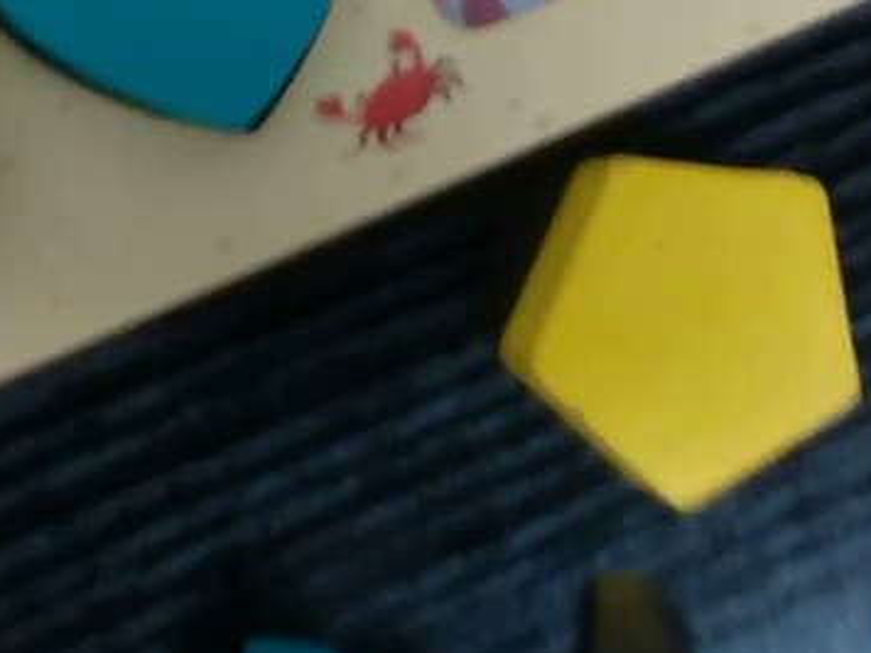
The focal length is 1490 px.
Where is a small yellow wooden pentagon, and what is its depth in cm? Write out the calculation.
Location: (680, 325)
Opposite edges: (569, 188), (823, 423)
Size in the image = sqrt((823 - 569)**2 + (423 - 188)**2) = 346 px
Real size ~ 3.3 cm
Distance from the camera = focal length * real size / size in the image = 1490 * 3.3 / 346 = 14.2 cm
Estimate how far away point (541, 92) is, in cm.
15.0
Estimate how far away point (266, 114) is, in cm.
14.2
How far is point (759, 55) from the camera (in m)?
0.157
